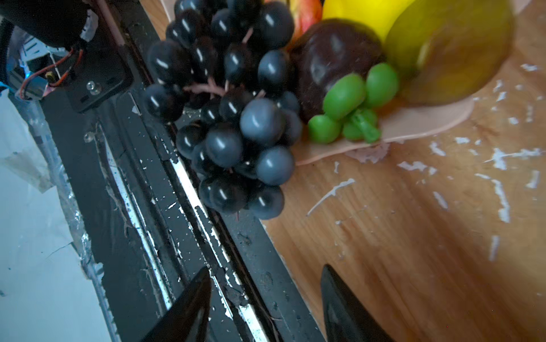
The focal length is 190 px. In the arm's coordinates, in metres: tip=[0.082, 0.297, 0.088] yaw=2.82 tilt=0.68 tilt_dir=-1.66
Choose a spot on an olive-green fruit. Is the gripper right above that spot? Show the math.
Olive-green fruit: pixel (448, 50)
Going straight down, the gripper lands at: (280, 244)
Error right in the picture ≈ 0.082 m
Error up in the picture ≈ 0.092 m
Picture right, in the arm's axes = (cos(yaw), sin(yaw)) = (cos(2.82), sin(2.82)) = (-0.949, 0.316)
Picture up, in the arm's axes = (-sin(yaw), cos(yaw)) = (-0.316, -0.949)
Move = error right × picture right + error up × picture up = 0.082 × (-0.949, 0.316) + 0.092 × (-0.316, -0.949) = (-0.107, -0.061) m
Target = tip + move = (0.082, 0.297) + (-0.107, -0.061) = (-0.025, 0.236) m
Distance to move = √((-0.107)² + (-0.061)²) = 0.123 m
Lined up (within 0.02 m)? 0.123 ≥ 0.02, so no
